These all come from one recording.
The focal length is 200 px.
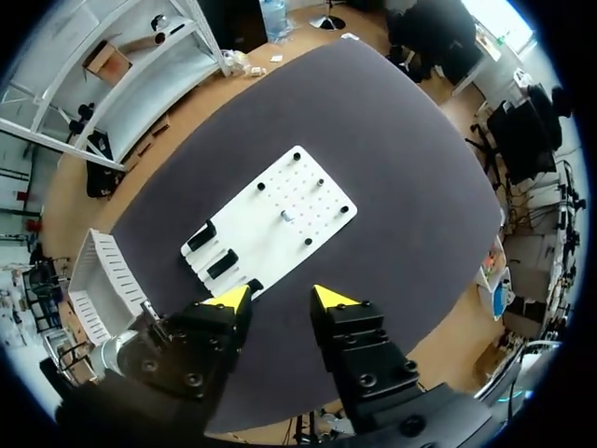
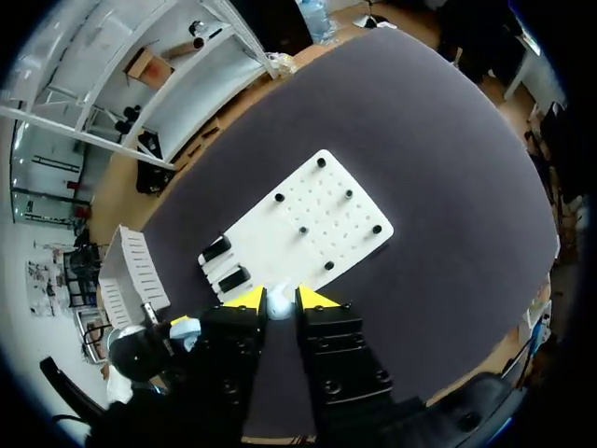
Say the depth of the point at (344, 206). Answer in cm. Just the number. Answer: 26.4
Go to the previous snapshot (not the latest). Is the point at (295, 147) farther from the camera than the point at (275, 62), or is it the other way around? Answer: point at (275, 62)
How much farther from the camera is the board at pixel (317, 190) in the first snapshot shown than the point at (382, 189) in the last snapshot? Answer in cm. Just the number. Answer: 7.6
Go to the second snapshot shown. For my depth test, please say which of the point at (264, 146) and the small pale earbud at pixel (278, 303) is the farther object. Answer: point at (264, 146)
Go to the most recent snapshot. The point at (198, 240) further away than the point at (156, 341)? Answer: Yes.
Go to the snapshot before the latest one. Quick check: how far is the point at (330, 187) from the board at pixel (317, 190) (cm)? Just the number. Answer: 2.3
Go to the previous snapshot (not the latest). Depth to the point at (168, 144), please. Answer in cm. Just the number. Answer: 117.8
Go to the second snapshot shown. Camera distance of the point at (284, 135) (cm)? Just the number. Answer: 31.3
